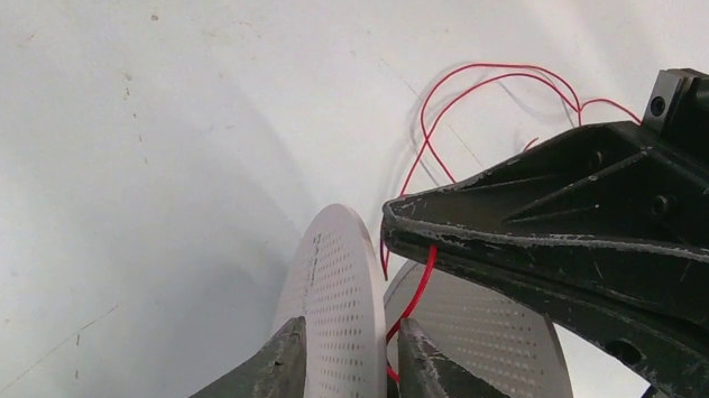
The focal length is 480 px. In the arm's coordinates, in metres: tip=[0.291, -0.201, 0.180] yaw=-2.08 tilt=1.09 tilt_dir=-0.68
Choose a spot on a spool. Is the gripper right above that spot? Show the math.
Spool: pixel (337, 268)
Going straight down, the gripper lands at: (352, 329)
Gap right in the image ~ 0.002 m
Gap up in the image ~ 0.024 m
Image right, in the arm's axes = (cos(yaw), sin(yaw)) = (cos(-2.08), sin(-2.08)) = (-0.487, -0.873)
Image up, in the arm's axes = (-sin(yaw), cos(yaw)) = (0.873, -0.487)
Move = gap right * image right + gap up * image up = 0.002 * (-0.487, -0.873) + 0.024 * (0.873, -0.487) = (0.020, -0.013) m
New position = tip + move = (0.291, -0.201) + (0.020, -0.013) = (0.311, -0.214) m
Length of the move = sqrt(0.020**2 + (-0.013)**2) = 0.024 m
Lined up (within 0.02 m)? 0.024 >= 0.02, so no
